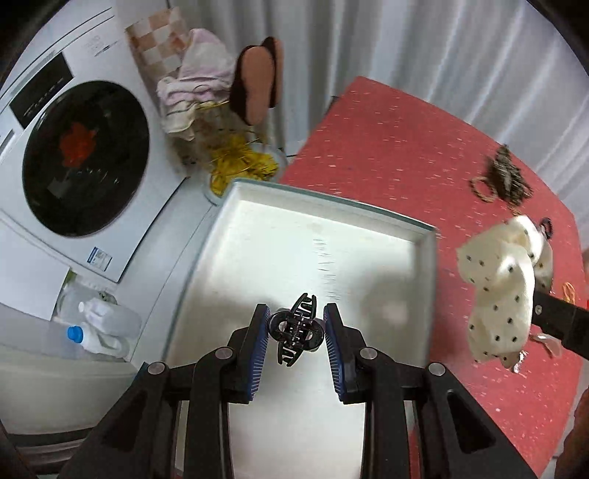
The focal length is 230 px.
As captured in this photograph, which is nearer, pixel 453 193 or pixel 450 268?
pixel 450 268

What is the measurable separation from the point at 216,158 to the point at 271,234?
90.3 cm

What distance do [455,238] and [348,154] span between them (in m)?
0.178

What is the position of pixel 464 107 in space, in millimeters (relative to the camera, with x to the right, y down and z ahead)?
(511, -439, 441)

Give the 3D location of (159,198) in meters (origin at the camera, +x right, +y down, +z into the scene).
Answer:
(-0.591, -0.232, 0.832)

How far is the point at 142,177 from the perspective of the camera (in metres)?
0.686

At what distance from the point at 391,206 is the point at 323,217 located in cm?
8.5

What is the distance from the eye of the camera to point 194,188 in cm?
95.8

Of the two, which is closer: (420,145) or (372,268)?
(372,268)

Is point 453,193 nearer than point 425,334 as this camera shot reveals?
No

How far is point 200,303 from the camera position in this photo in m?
0.187

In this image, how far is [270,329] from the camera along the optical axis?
108 millimetres

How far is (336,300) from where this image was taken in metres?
0.201

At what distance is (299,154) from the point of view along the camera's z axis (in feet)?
0.907

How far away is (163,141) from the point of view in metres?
0.700

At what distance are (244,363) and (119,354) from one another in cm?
93.6

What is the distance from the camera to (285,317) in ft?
0.362

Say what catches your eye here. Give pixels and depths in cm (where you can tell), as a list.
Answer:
- washing machine (74, 158)
- white tray (429, 258): 19.6 cm
